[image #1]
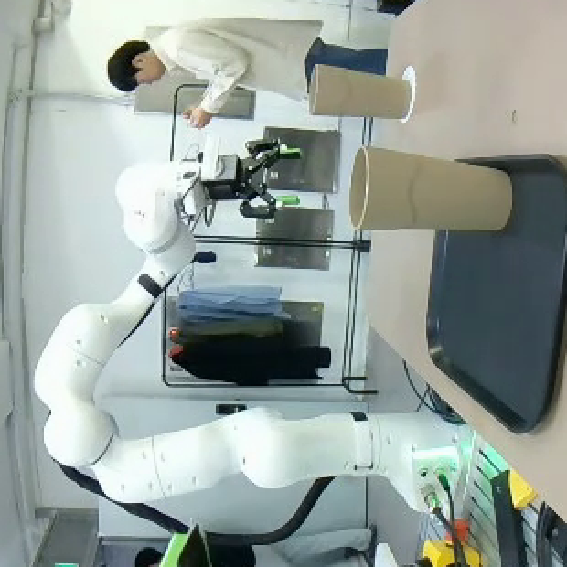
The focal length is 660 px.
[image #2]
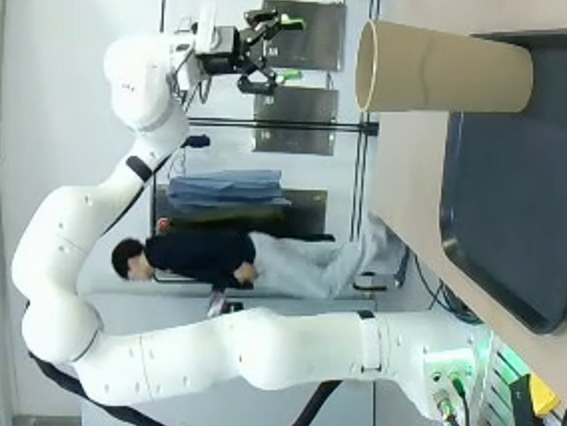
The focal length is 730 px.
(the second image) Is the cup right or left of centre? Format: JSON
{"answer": "right"}
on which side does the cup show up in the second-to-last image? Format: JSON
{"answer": "right"}
